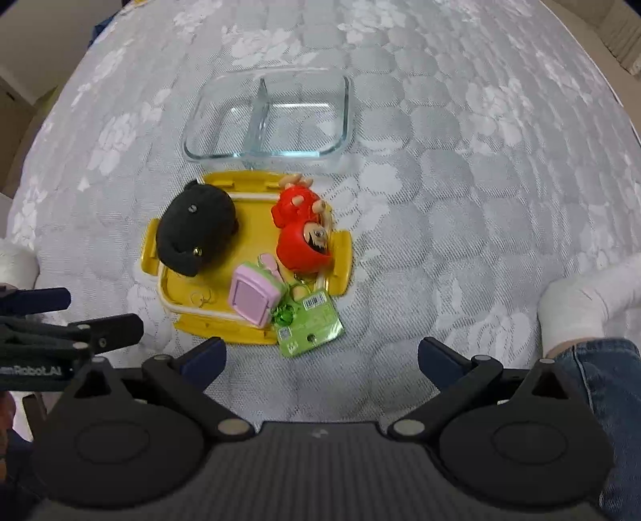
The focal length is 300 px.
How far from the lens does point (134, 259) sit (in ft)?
0.957

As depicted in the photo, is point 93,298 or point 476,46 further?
point 476,46

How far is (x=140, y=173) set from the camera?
0.314m

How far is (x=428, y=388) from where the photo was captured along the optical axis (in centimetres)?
26.7

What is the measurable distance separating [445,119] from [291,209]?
254 mm

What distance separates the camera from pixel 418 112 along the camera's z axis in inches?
13.02

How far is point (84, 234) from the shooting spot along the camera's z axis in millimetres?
298

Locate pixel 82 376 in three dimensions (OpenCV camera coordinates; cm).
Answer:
(-7.0, 3.1, 6.3)

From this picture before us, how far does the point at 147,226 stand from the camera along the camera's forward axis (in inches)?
11.81

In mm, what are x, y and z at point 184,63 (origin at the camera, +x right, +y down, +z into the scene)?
(-217, -332, 354)

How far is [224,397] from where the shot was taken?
0.265 m

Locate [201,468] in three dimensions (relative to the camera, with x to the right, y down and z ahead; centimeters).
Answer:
(-2.2, 3.6, 4.3)

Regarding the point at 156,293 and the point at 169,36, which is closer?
the point at 156,293

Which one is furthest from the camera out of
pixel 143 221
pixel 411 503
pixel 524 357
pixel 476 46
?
pixel 476 46

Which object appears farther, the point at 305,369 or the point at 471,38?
the point at 471,38

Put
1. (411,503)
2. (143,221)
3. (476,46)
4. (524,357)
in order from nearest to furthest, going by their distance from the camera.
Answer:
(411,503)
(524,357)
(143,221)
(476,46)

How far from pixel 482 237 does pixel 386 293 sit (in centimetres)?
13.1

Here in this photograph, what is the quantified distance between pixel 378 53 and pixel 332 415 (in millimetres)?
478

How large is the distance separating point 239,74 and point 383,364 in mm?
416

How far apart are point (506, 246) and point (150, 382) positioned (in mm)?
349

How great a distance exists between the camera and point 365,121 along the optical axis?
1.071ft

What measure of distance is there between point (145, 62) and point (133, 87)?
71mm

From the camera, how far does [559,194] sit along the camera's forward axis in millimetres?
308
